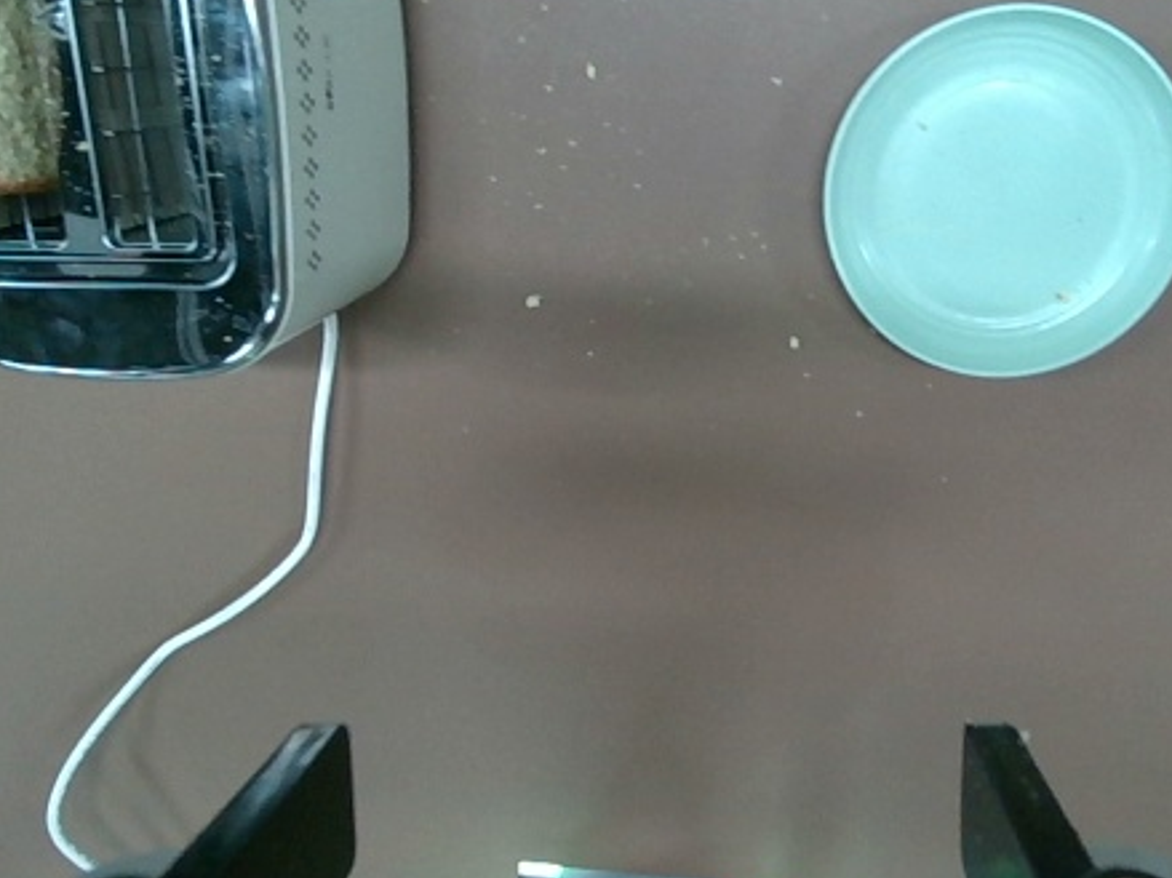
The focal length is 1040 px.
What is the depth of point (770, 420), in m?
0.609
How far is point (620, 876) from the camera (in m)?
0.704
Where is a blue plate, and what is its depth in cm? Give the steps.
Position in the image: (1013, 177)
Edges: (1011, 6), (1011, 374)
Span in the image = 374 - 6 = 368 px
True span ≈ 19.7 cm
Distance from the camera = focal length * true span / span in the image = 1040 * 19.7 / 368 = 55.7 cm
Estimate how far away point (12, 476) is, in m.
0.630
